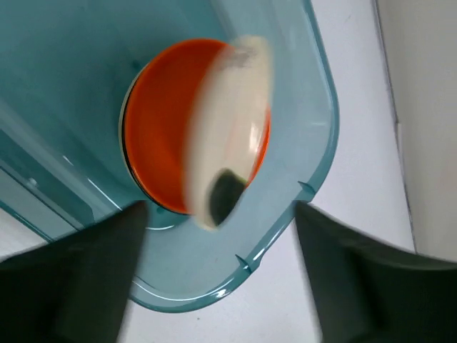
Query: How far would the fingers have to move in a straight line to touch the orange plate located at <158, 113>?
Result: 9.4 cm.
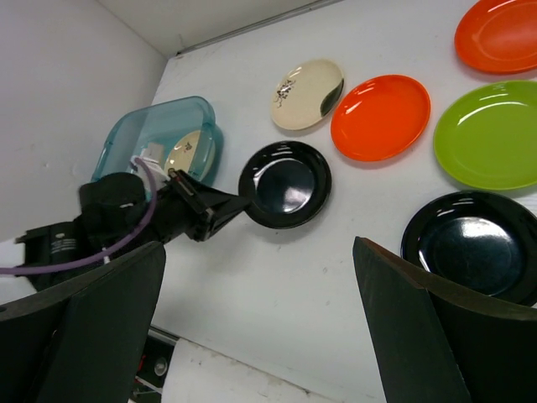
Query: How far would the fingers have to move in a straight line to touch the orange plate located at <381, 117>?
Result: 43.1 cm.
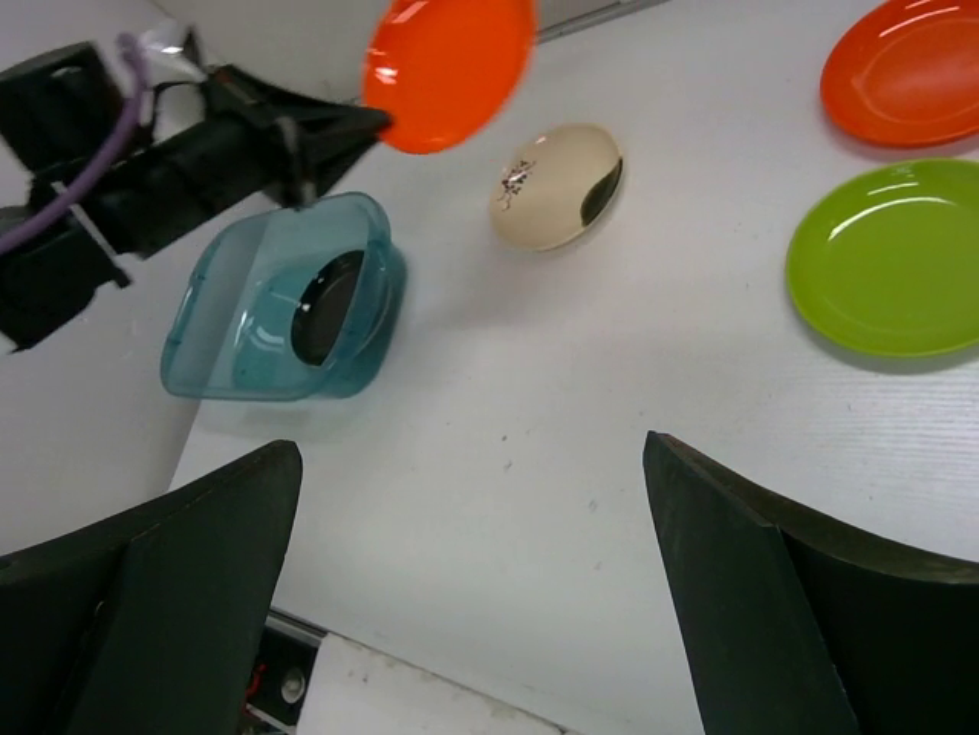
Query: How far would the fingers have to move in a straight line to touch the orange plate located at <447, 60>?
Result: 37.8 cm.
